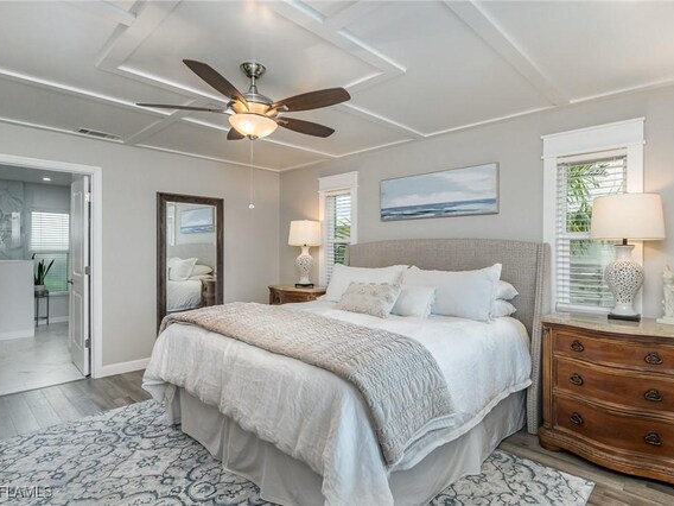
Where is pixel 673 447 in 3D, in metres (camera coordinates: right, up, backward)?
(1.95, -1.12, -2.18)

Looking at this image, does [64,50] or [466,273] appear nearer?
[64,50]

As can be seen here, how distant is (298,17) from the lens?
192cm

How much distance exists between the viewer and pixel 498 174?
3478 mm

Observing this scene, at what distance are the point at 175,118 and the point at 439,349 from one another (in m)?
2.96

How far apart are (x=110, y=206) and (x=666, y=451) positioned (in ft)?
17.0

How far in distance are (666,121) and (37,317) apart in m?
9.25

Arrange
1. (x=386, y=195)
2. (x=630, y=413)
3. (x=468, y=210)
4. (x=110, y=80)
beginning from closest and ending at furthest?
(x=630, y=413)
(x=110, y=80)
(x=468, y=210)
(x=386, y=195)

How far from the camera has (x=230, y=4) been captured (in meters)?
1.89

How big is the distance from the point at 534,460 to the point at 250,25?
3.15 m

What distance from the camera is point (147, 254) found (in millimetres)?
4650

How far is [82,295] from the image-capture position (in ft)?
14.3

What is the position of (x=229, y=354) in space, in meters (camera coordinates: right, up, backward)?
(-0.65, -0.62, -2.38)

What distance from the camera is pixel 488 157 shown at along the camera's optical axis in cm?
357

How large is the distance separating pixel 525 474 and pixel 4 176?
841 centimetres

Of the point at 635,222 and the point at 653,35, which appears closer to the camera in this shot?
the point at 653,35

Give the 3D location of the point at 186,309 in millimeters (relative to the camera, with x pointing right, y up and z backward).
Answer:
(-1909, -720, -5030)

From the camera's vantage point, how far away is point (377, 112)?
3.29 metres

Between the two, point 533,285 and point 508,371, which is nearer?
point 508,371

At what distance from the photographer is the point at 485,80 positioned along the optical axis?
105 inches

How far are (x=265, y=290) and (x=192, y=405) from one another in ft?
9.64

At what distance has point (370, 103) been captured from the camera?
3.10m

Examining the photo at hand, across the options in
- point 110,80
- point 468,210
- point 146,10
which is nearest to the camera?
point 146,10
